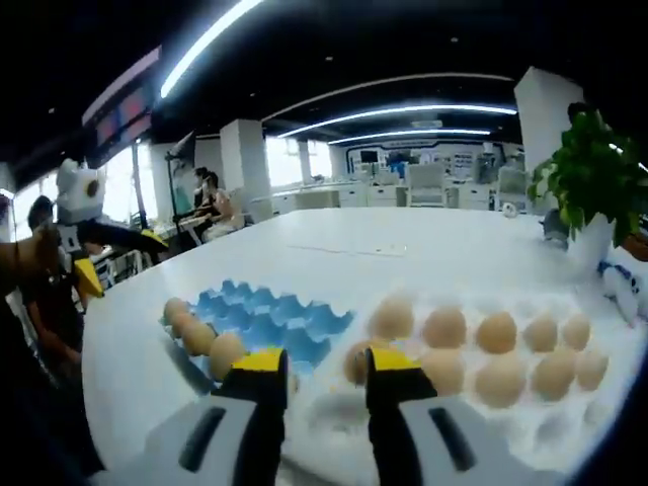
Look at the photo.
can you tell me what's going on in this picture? a gripper with yellow-tipped fingers is over a white table with brown eggs in a blue tray and a pale tray, in an office-like room with a potted plant and people in the background.
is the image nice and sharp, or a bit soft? it's a bit soft and blurry, with dark, distorted edges from the wide-angle lens.
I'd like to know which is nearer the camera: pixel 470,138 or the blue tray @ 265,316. the blue tray @ 265,316
